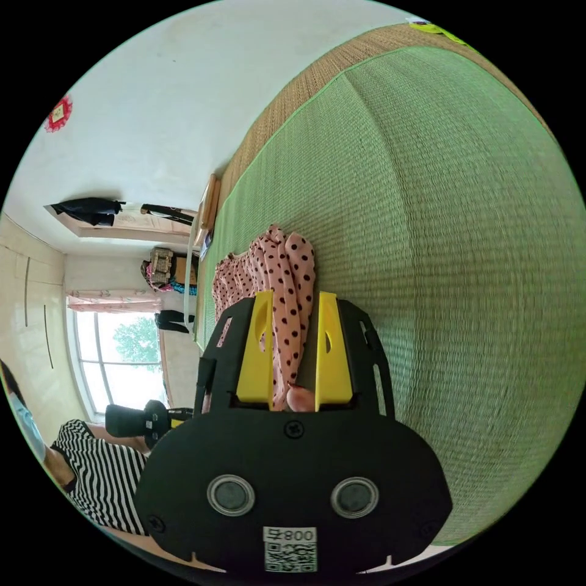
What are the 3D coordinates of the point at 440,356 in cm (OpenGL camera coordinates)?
(11.0, -4.4, -9.8)

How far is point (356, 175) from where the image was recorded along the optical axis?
16.3 centimetres

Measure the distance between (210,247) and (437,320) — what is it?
0.982 metres

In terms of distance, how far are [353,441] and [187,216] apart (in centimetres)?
170.1

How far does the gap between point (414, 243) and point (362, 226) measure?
60 mm

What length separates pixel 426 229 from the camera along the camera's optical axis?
10.9 centimetres

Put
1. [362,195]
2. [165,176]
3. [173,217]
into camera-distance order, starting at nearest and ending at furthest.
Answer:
[362,195]
[165,176]
[173,217]

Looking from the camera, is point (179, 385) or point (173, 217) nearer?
point (173, 217)

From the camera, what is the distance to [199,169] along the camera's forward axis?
0.734m

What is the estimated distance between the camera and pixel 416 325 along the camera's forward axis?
0.381 feet

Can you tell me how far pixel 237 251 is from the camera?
47.3 cm

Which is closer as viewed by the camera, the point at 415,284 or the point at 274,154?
the point at 415,284

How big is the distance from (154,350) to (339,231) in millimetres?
4088

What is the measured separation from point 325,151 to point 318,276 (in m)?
0.199

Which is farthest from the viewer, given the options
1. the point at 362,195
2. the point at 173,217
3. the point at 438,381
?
the point at 173,217

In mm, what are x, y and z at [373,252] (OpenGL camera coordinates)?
(76, 44, -152)

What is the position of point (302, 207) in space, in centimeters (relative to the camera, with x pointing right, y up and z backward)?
(1.2, 14.1, -24.4)

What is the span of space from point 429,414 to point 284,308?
0.177 m

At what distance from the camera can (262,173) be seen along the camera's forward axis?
0.372 meters

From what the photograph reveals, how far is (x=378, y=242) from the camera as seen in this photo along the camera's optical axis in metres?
0.147

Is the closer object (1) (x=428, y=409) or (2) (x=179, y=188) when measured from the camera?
(1) (x=428, y=409)

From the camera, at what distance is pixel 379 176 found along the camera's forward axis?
13.8cm

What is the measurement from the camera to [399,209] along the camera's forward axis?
0.127m
